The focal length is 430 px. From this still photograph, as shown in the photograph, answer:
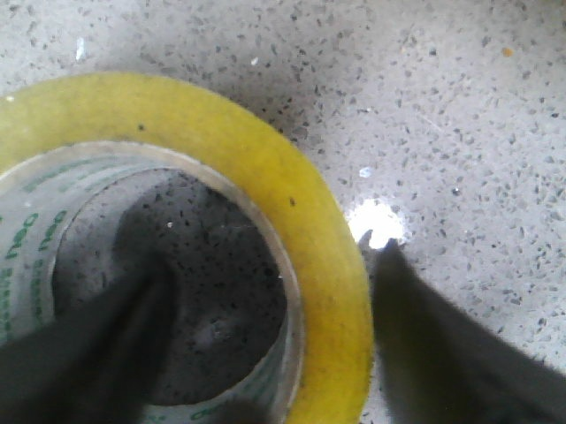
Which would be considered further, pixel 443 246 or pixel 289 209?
pixel 443 246

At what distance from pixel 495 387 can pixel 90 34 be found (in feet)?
0.475

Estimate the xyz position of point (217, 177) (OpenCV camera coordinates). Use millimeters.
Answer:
(-14, -3, 93)

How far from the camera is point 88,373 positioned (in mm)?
74

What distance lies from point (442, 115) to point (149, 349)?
10.9cm

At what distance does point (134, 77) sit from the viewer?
0.093 meters

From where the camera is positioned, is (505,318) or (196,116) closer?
(196,116)

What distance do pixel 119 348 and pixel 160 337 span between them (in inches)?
0.81

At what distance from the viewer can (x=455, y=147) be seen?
139mm

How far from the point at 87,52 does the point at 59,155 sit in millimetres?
62

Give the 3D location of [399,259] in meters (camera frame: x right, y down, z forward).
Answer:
(0.029, 0.017, 0.110)

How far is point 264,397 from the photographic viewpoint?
107mm

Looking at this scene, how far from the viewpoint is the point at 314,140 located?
0.140 m

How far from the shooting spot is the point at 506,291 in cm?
13.9

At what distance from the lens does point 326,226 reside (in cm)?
9.2

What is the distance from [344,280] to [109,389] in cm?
5.0

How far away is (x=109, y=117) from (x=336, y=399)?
7.6cm

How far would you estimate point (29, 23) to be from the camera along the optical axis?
0.463ft

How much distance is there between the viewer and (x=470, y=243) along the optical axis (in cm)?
13.9

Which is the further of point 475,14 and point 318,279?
point 475,14

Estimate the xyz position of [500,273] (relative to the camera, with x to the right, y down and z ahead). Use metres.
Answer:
(0.069, 0.026, 0.139)
